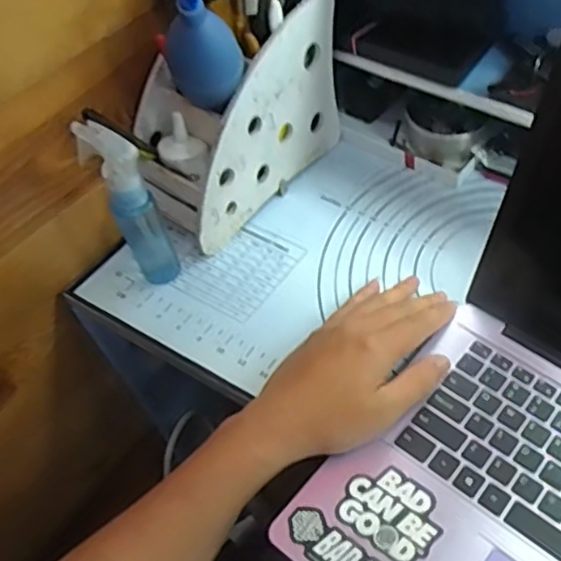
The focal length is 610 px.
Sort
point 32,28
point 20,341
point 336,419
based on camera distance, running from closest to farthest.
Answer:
point 336,419 < point 32,28 < point 20,341

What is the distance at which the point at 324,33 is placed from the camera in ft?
1.664

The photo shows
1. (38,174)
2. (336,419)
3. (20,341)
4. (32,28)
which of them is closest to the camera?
(336,419)

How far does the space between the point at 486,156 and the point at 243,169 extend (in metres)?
0.214

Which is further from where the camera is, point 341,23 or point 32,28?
point 341,23

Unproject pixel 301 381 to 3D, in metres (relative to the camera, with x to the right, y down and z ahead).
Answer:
(0.015, 0.065, 0.393)

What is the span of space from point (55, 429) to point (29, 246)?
0.622 ft

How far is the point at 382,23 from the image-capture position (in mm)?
524

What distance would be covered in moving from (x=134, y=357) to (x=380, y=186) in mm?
270

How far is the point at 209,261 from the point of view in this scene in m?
0.523

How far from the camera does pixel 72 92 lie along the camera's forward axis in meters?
0.465

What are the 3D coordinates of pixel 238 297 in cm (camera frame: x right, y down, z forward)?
(-2.9, 1.4, 49.6)

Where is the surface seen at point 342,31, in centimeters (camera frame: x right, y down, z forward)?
(5.5, -20.4, 52.3)

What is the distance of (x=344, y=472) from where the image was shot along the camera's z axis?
38.3 centimetres

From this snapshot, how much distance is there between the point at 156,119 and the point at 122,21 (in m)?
0.075

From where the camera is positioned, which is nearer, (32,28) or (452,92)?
(32,28)

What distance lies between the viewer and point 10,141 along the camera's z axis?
44.5cm

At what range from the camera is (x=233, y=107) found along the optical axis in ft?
1.530

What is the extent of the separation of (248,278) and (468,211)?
0.198 m

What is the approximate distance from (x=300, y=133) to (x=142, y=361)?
25.1 centimetres

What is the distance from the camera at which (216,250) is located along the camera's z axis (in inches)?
20.61

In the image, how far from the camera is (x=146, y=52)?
492mm
